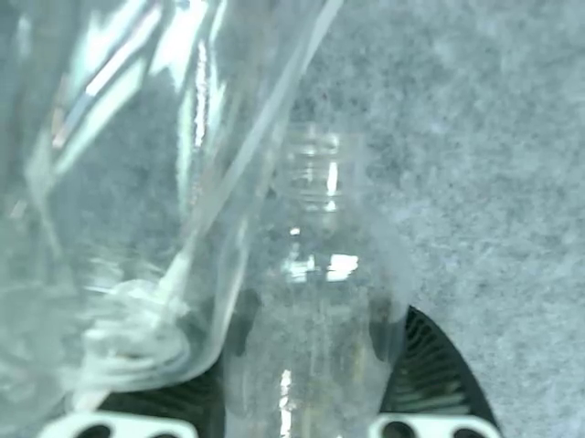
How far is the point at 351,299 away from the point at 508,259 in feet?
0.16

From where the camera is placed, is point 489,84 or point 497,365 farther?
point 497,365

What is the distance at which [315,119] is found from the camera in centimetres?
10.6

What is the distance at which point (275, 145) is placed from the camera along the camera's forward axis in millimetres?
112

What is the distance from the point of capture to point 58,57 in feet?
0.32

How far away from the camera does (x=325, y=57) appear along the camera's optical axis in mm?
101

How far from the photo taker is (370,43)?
3.96 inches

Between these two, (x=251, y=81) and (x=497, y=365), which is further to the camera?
(x=497, y=365)

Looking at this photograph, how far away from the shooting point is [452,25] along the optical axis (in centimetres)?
10.1

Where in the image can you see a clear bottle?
(315, 275)

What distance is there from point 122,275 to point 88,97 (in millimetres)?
49

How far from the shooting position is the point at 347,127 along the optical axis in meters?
0.11

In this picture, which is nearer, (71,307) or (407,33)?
(407,33)

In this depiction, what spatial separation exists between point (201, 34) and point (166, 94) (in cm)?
1.7

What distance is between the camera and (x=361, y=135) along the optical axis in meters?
0.11

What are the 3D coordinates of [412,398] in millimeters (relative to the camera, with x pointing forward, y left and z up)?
(99, -26, -43)

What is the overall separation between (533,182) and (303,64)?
0.07 m

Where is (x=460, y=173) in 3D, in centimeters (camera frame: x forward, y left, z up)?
(11.3, -4.3, 1.2)
